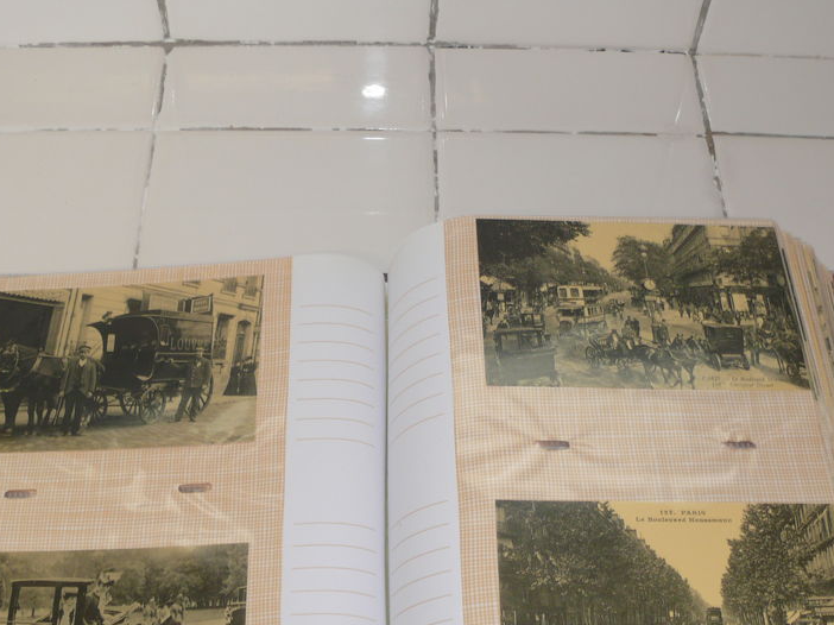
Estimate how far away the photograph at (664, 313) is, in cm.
53.4
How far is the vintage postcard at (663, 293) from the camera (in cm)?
53.4
